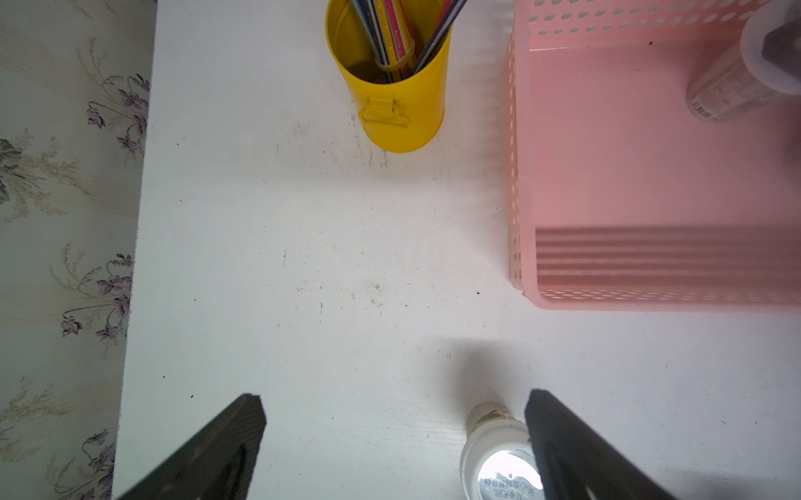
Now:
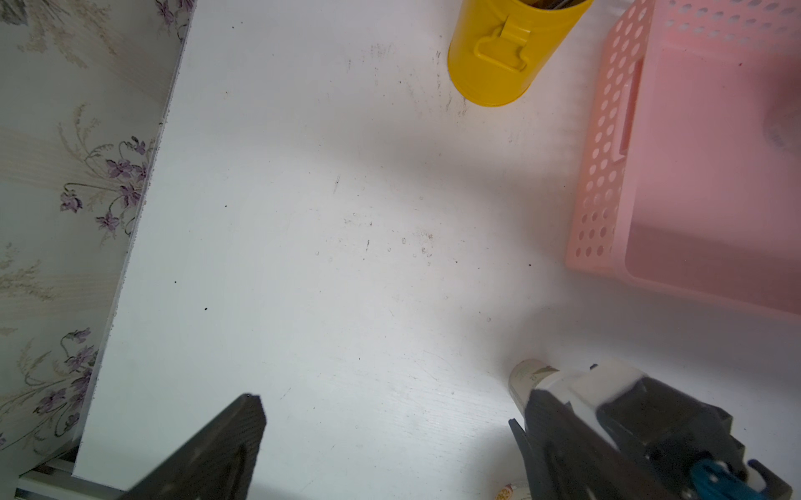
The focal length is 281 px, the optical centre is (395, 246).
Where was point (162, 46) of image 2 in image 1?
[131, 172]
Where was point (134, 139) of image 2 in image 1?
[120, 256]
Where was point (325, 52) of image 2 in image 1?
[255, 144]
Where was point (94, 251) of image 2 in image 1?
[99, 361]
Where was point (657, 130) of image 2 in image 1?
[578, 130]
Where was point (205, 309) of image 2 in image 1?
[192, 396]
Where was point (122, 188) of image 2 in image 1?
[115, 300]
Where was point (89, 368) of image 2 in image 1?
[112, 464]
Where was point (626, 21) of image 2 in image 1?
[511, 44]
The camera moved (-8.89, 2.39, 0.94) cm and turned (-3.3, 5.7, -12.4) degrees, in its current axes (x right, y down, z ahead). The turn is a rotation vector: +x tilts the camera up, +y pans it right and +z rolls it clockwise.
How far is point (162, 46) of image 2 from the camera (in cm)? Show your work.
In image 1: (131, 172)
Lens distortion: small, but non-square pixels can throw off triangulation
Depth ≈ 31.8 cm
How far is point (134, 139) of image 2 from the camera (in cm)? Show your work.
In image 1: (120, 256)
Lens distortion: small
Corrected for the turn = (120, 256) rotated by (3.3, -5.7, 12.4) degrees = (64, 170)
Shift in x = 64 − 134 = -70 px
Pixels from centre = 64 − 395 = -331 px
Depth = (focal length × move right − pixels from centre × move ahead) / shift = (281 × (-8.89) − (-331) × 0.94) / (-70) = (-2498.09 − (-311.14)) / (-70) = -2186.95 / (-70) = 31.2 cm
